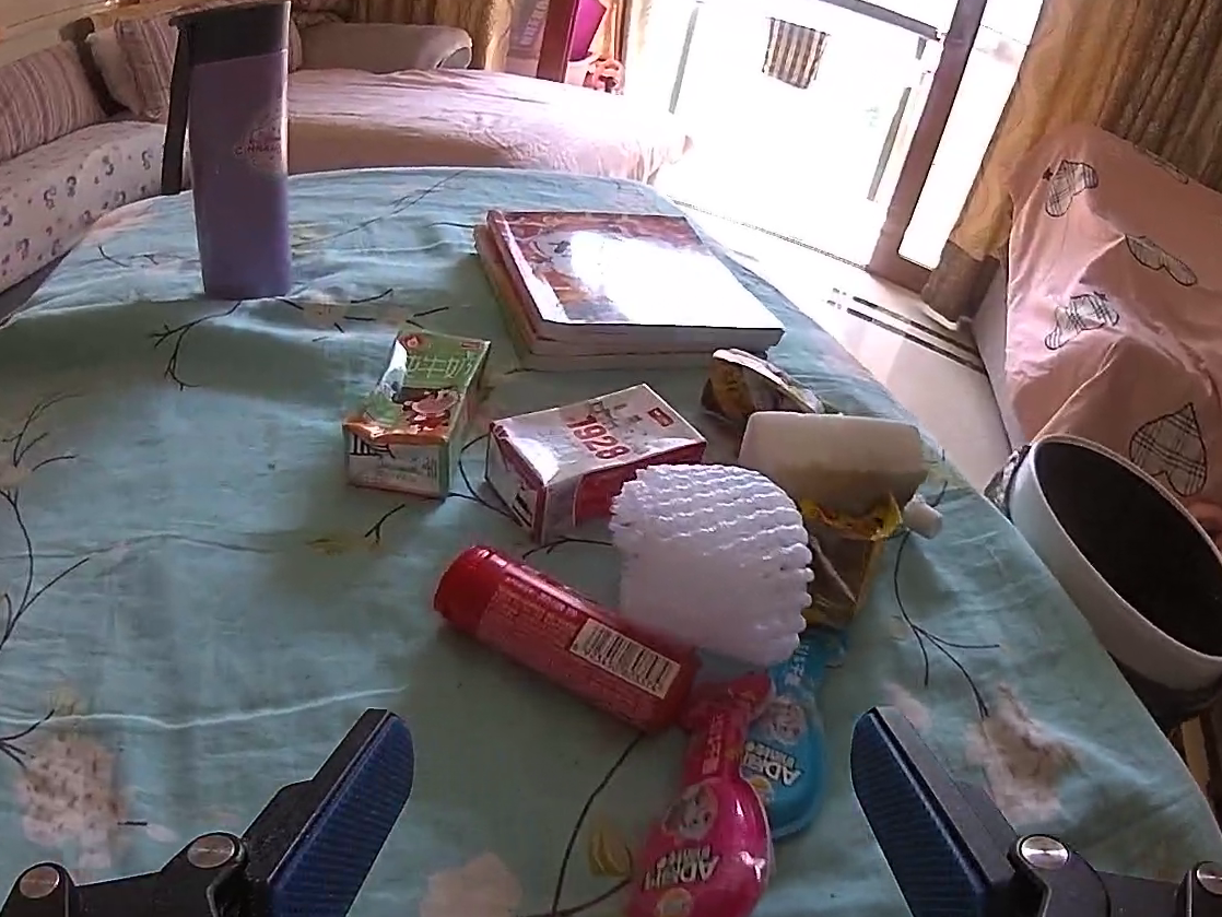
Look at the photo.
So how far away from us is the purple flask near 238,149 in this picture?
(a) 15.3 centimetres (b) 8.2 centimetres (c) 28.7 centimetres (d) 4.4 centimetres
c

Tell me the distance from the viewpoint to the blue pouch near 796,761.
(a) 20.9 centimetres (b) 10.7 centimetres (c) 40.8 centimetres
a

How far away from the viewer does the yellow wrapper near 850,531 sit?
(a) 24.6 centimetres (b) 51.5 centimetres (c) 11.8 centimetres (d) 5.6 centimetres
a

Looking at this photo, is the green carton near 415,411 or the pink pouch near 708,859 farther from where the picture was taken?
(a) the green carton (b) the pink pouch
a

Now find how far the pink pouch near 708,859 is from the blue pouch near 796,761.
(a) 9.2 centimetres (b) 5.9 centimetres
b

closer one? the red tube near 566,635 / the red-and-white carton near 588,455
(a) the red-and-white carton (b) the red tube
b

